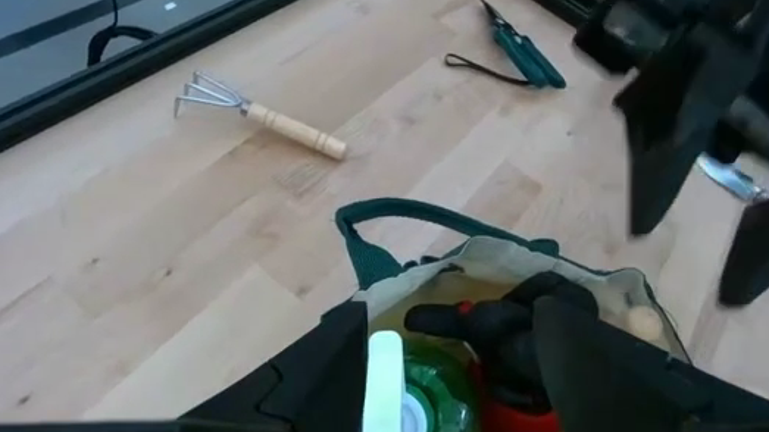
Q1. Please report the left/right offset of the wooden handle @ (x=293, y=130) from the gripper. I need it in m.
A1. 0.110 m left

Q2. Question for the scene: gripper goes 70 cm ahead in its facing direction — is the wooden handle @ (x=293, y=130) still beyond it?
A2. no

